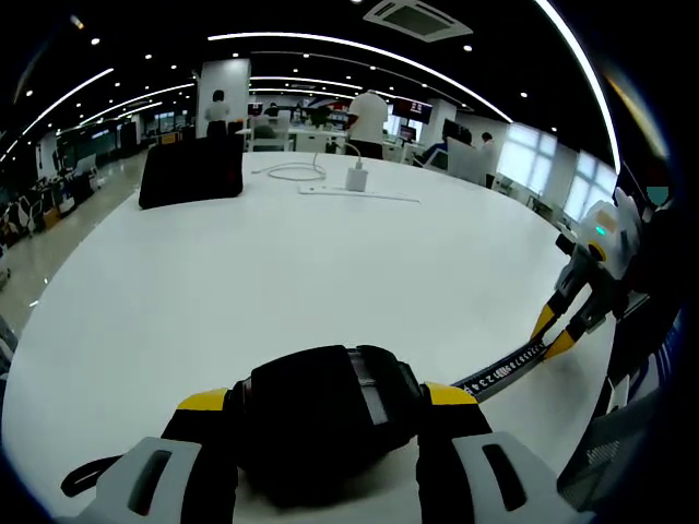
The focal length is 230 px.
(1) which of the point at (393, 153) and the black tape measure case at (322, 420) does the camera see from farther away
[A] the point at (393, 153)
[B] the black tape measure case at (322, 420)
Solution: A
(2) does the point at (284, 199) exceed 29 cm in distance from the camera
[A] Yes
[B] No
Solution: A
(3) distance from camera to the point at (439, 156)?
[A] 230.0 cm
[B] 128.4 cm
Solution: A
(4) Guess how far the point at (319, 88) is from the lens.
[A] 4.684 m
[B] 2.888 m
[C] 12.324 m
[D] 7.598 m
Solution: A
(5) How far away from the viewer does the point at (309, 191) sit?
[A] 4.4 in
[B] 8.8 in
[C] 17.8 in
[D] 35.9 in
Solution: C
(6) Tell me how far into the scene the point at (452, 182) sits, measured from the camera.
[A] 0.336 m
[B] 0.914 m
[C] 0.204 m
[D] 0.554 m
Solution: B
